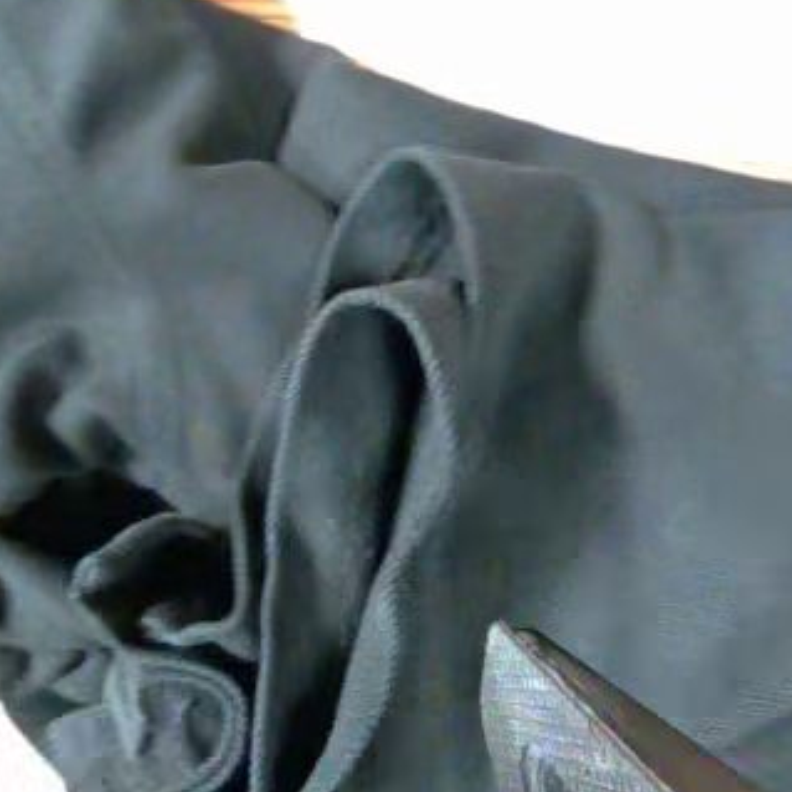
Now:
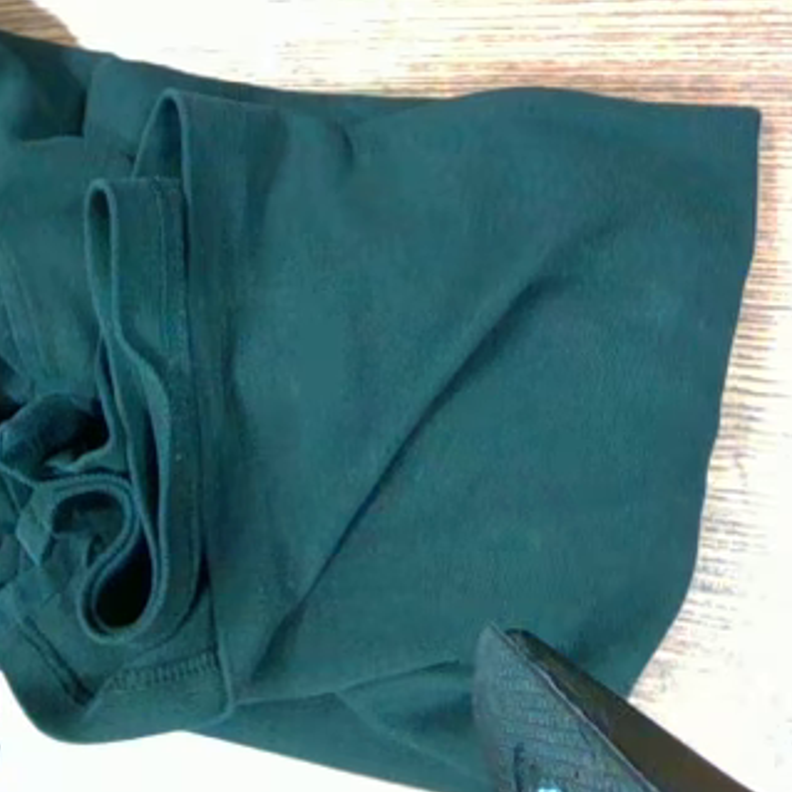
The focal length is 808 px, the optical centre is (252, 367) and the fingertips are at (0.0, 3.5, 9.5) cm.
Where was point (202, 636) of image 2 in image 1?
out of view
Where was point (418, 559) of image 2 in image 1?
out of view
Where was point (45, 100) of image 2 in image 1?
[238, 104]
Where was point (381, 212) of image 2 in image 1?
[702, 358]
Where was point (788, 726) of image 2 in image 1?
out of view
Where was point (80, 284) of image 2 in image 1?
[236, 366]
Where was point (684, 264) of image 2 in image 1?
out of view
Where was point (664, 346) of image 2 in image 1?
out of view
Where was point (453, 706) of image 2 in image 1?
out of view
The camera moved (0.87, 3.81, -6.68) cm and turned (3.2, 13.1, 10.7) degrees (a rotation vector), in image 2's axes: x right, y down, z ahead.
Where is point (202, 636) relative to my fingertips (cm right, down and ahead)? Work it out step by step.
Match in image 1: out of view, so can't triangulate
Depth ~ 21.2 cm
Right of the camera = (x - centre x) * depth / focal length = (202 - 252) * 21.2 / 808 = -1.3 cm
Down from the camera = (y - centre y) * depth / focal length = (636 - 367) * 21.2 / 808 = 7.1 cm
Offset = (right, down, depth) - fingertips = (-1.3, 7.1, 21.2) - (0.0, 3.5, 9.5) = (-1.3, 3.6, 11.7) cm
Is that point where the fingertips would close? no
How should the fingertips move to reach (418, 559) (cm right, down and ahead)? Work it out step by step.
Match in image 1: out of view, so can't triangulate
Depth ~ 20.3 cm
Right of the camera = (x - centre x) * depth / focal length = (418 - 252) * 20.3 / 808 = 4.2 cm
Down from the camera = (y - centre y) * depth / focal length = (559 - 367) * 20.3 / 808 = 4.8 cm
Offset = (right, down, depth) - fingertips = (4.2, 4.8, 20.3) - (0.0, 3.5, 9.5) = (4.2, 1.3, 10.8) cm
Is that point where the fingertips would close? no
